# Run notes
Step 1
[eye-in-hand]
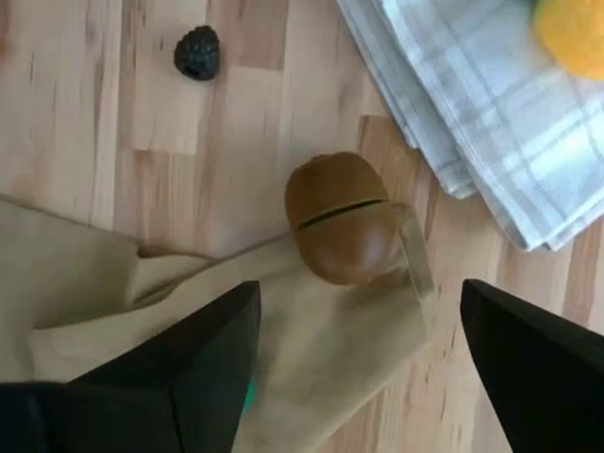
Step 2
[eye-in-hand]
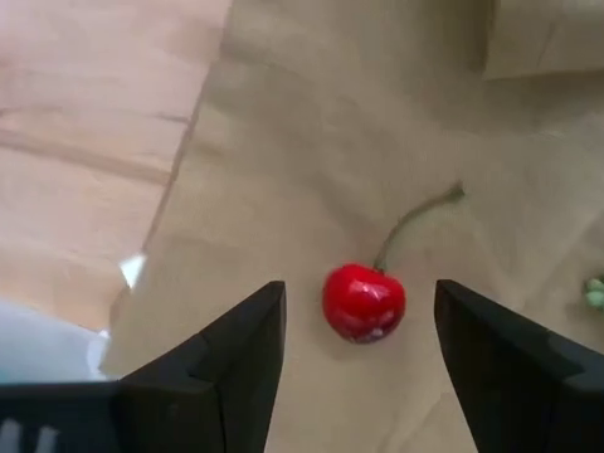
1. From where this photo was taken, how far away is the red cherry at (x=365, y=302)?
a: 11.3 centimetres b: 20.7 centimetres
a
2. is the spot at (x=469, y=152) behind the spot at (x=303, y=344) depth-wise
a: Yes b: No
b
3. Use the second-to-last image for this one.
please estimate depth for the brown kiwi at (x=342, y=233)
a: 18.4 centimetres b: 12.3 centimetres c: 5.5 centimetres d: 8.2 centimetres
a
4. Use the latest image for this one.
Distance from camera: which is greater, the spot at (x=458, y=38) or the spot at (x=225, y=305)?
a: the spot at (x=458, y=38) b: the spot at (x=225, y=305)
b
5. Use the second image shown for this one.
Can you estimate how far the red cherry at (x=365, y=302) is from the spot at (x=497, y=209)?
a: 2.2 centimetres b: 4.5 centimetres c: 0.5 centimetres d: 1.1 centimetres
b
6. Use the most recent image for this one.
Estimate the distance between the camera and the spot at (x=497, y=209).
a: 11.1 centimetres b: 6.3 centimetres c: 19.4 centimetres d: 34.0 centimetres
a
